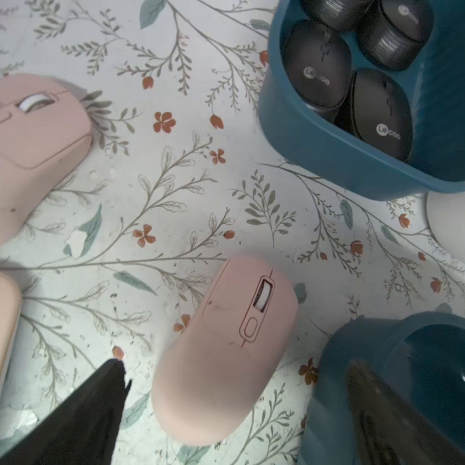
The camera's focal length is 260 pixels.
As a shutter curtain closes across the frame starting from the left, which is hidden last, the pink mouse @ <217, 367> or the black mouse @ <374, 115>?
=> The black mouse
If this shot were printed on clear film and looked at from the front, would the black mouse @ <374, 115> appear on the left or right of the pink mouse @ <217, 367>?
=> Right
If a flash went off at the camera, which object would its light reach last, the pink mouse @ <217, 367> or the black mouse @ <374, 115>?
=> The black mouse
